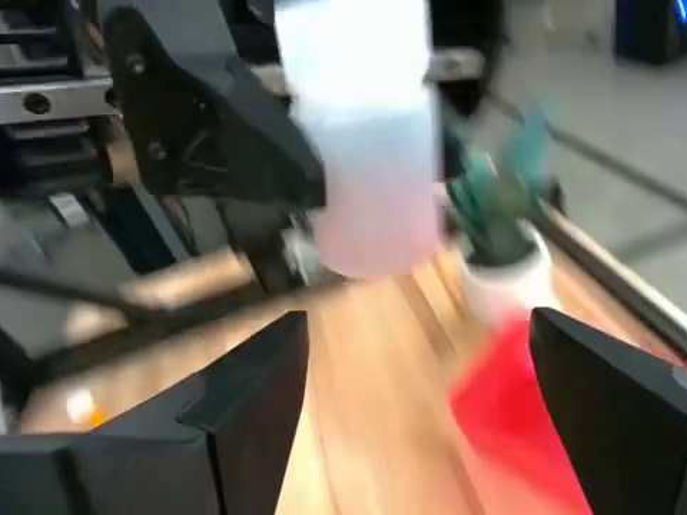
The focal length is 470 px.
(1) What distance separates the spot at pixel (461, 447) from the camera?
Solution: About 0.417 m.
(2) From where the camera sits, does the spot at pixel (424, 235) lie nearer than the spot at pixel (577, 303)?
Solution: Yep.
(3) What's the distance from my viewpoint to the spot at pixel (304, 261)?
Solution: About 0.666 m.
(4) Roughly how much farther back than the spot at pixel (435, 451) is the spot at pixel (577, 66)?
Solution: About 2.916 m.
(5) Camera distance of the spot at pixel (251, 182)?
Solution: About 0.122 m.
